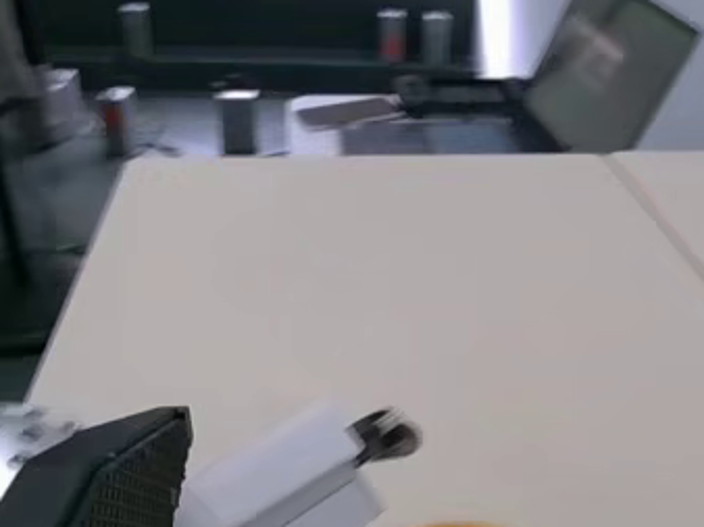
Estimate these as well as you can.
Prompt: Less than 20 cm between the lens and the spot at (x=136, y=223)?
Response: No.

Prompt: Less than 200 cm between the lens and the spot at (x=515, y=126)?
Response: Yes.

Prompt: Less than 40 cm between the lens and the spot at (x=278, y=503)?
Response: Yes.

Prompt: Less than 23 cm between the lens and the spot at (x=209, y=394)?
Response: No.

